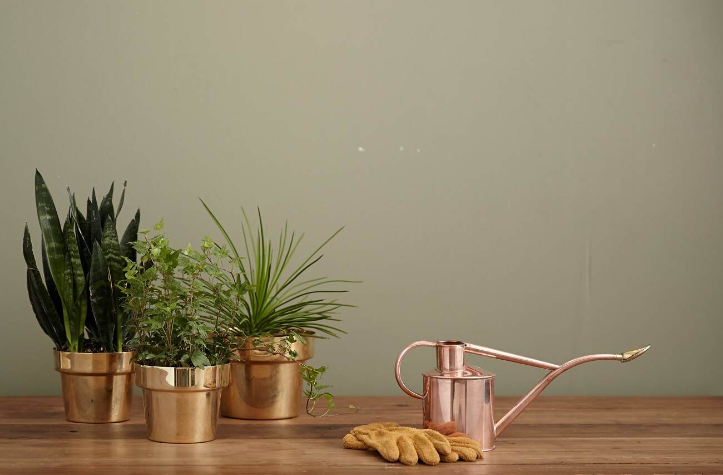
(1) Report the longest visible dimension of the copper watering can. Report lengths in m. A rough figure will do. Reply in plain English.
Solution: Looks like 0.4 m.
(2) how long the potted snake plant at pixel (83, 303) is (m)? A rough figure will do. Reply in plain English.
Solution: close to 0.4 m
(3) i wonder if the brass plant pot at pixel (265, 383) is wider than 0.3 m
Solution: nope
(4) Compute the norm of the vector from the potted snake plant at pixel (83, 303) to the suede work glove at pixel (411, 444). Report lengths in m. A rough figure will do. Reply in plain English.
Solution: My estimate is 0.6 m.
